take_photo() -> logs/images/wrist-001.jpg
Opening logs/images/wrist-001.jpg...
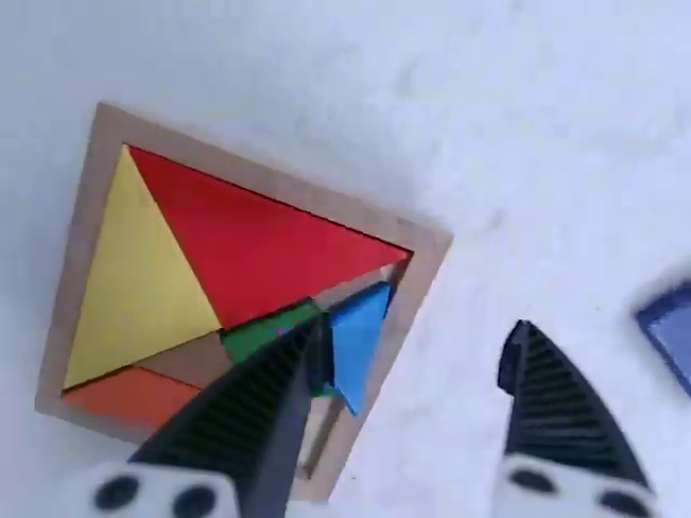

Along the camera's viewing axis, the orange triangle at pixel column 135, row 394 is eighteen centimetres out.
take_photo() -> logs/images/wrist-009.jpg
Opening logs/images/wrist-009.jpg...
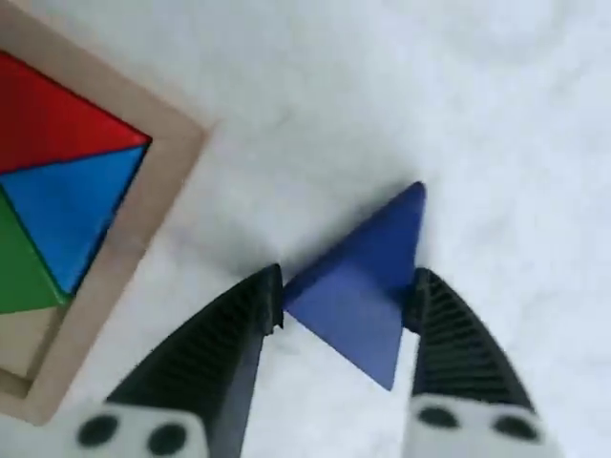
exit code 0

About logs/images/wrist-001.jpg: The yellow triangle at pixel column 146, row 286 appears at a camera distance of sixteen centimetres.
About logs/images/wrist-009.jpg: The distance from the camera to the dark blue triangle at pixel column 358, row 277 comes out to eleven centimetres.
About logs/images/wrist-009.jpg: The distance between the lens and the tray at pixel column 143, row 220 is ten centimetres.
